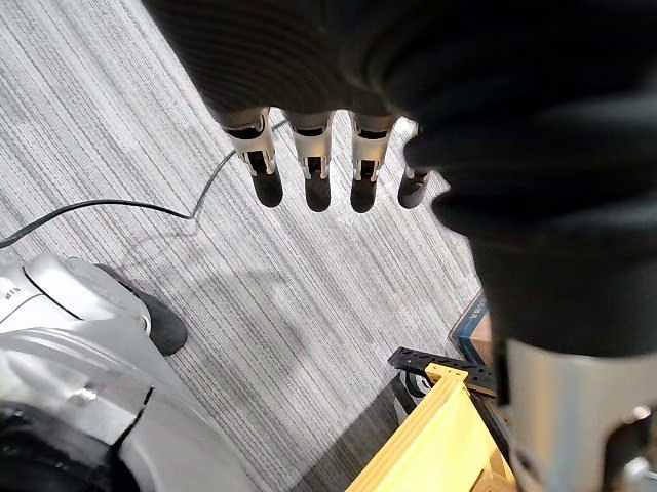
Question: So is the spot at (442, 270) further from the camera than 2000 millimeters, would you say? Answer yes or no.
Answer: no

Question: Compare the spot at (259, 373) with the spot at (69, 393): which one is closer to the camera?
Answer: the spot at (69, 393)

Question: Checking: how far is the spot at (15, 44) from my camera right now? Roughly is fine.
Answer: 458 millimeters

